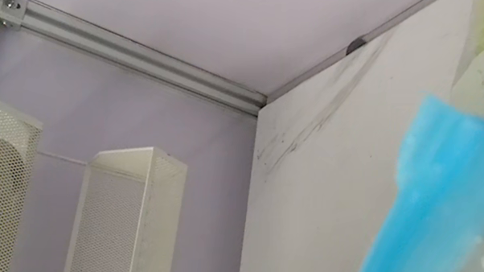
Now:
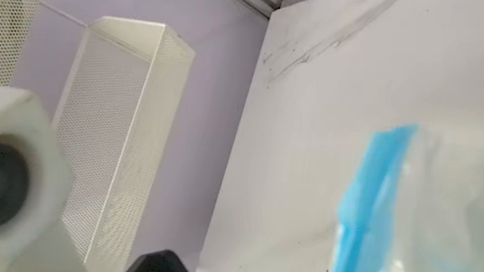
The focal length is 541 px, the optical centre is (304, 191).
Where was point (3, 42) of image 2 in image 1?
[8, 197]
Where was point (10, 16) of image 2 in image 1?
[11, 173]
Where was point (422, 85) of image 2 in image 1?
[398, 149]
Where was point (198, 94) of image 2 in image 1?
[201, 202]
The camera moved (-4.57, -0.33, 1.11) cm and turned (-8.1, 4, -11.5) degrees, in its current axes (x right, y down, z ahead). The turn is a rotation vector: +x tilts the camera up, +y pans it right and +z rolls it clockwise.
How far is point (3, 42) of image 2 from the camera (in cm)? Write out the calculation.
Match in image 1: (8, 197)
Lens distortion: small, but non-square pixels can throw off triangulation
Depth ≈ 51.7 cm
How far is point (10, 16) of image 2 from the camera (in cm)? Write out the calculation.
Match in image 1: (11, 173)
Lens distortion: small, but non-square pixels can throw off triangulation
Depth ≈ 51.6 cm
